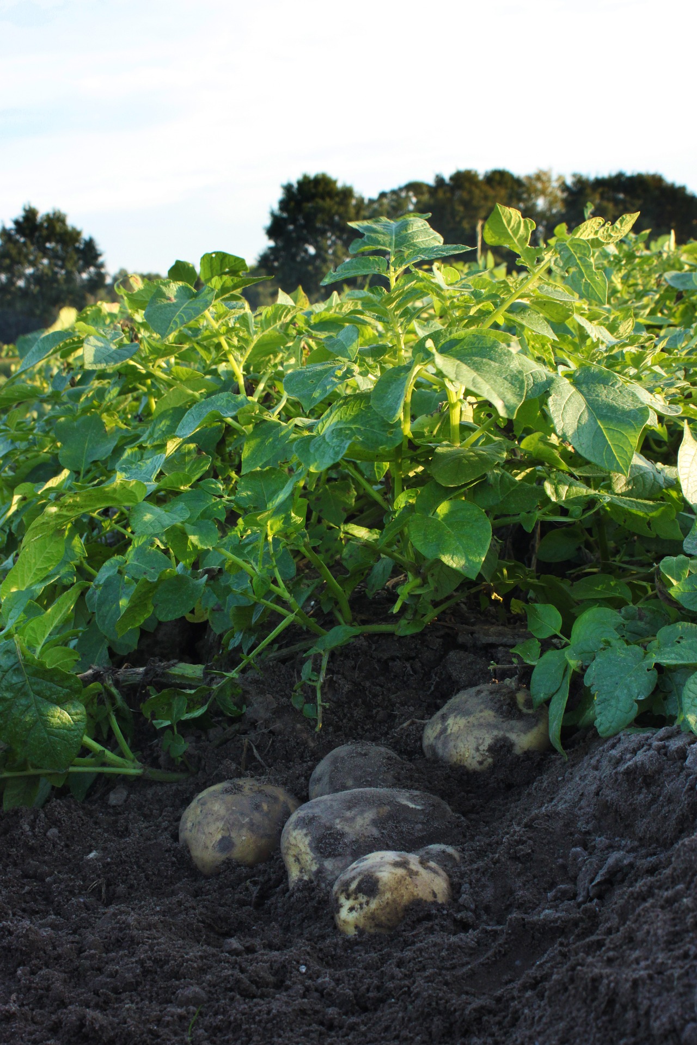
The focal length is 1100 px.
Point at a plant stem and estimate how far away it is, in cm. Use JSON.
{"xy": [228, 352], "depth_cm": 80.9}
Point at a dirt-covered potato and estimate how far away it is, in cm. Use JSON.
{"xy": [361, 829], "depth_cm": 65.4}
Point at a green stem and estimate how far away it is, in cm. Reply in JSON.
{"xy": [276, 591], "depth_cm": 74.2}
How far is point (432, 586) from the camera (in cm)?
73.4
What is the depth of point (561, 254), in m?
0.679
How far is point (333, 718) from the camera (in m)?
0.792
